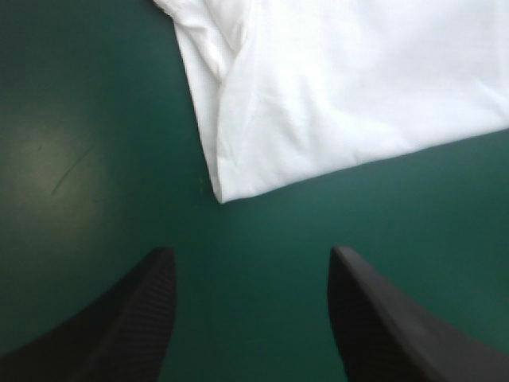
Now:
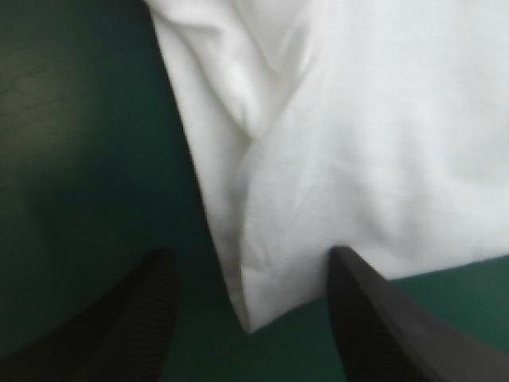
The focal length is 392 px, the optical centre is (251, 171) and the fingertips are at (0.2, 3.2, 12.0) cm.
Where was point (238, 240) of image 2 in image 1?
[215, 140]
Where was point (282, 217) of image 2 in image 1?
[239, 124]
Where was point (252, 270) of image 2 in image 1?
[223, 158]
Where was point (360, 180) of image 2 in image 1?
[281, 106]
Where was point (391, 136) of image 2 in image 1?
[295, 82]
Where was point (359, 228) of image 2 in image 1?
[284, 138]
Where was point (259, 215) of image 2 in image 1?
[225, 121]
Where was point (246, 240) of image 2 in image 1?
[219, 138]
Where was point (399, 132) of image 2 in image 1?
[299, 81]
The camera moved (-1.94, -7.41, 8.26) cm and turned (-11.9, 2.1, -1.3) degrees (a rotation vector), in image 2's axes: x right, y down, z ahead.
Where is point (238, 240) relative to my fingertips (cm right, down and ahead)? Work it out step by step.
Match in image 1: (215, 140)
Lens distortion: small
Corrected for the turn = (215, 140) rotated by (11.9, -2.1, 1.3) degrees = (200, 54)
Disparity in y = 54 - 240 = -186 px
Pixels from centre = 54 - 171 = -117 px
Depth = (focal length * move down - pixels from centre * move ahead) / disparity = (392 * (-7.41) - (-117) * 8.26) / (-186) = (-2904.72 - (-966.42)) / (-186) = -1938.3 / (-186) = 10.4 cm
Right of the camera = (x - centre x) * depth / focal length = (238 - 251) * 10.4 / 392 = -0.3 cm
Down from the camera = (y - centre y) * depth / focal length = (240 - 171) * 10.4 / 392 = 1.8 cm
From the fingertips = (right, down, depth) - fingertips = (-0.3, 1.8, 10.4) - (0.2, 3.2, 12.0) = (-0.5, -1.4, -1.6) cm
Between the fingers? no
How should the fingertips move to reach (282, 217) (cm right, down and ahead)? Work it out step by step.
Match in image 1: (239, 124)
Lens distortion: small
Corrected for the turn = (239, 124) rotated by (11.9, -2.1, 1.3) degrees = (226, 37)
Disparity in y = 37 - 217 = -180 px
Pixels from centre = 37 - 171 = -134 px
Depth = (focal length * move down - pixels from centre * move ahead) / disparity = (392 * (-7.41) - (-134) * 8.26) / (-180) = (-2904.72 - (-1106.84)) / (-180) = -1797.88 / (-180) = 10.0 cm
Right of the camera = (x - centre x) * depth / focal length = (282 - 251) * 10.0 / 392 = 0.8 cm
Down from the camera = (y - centre y) * depth / focal length = (217 - 171) * 10.0 / 392 = 1.2 cm
From the fingertips = (right, down, depth) - fingertips = (0.8, 1.2, 10.0) - (0.2, 3.2, 12.0) = (0.6, -2.0, -2.0) cm
Between the fingers? no
